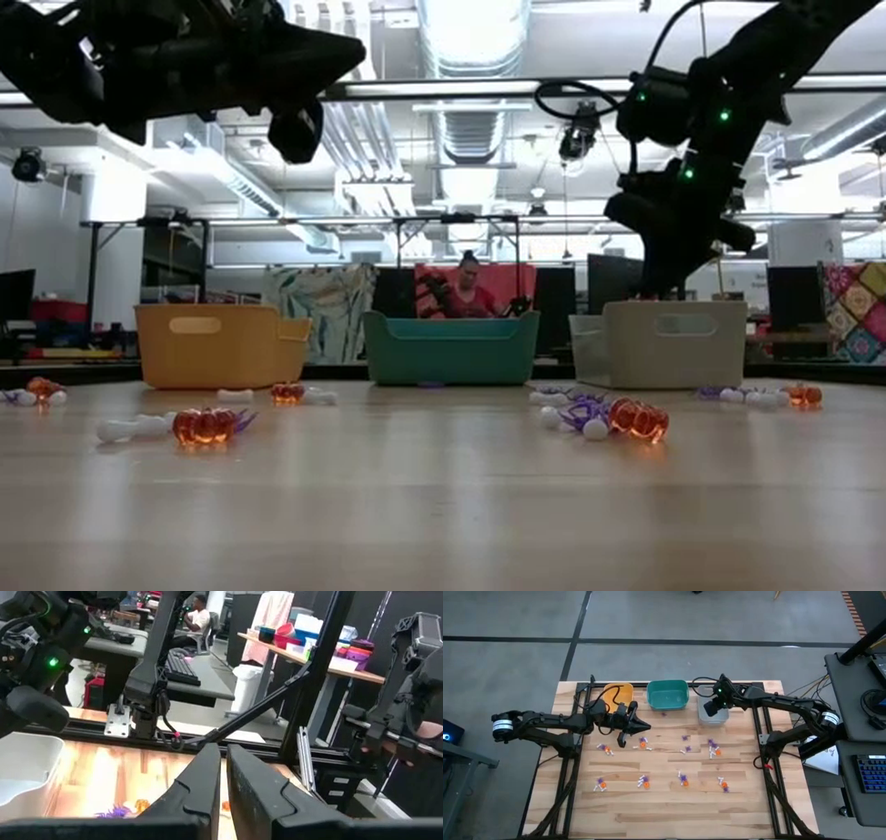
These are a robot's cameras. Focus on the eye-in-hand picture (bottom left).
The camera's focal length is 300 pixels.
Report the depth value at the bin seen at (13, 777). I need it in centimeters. Roughly 42.6 centimeters
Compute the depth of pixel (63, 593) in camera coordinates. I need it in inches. Roughly 13.2 inches
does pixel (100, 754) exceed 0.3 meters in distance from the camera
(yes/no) Yes
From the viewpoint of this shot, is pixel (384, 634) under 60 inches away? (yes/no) No
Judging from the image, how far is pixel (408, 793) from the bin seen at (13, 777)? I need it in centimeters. Roughly 266.7 centimeters
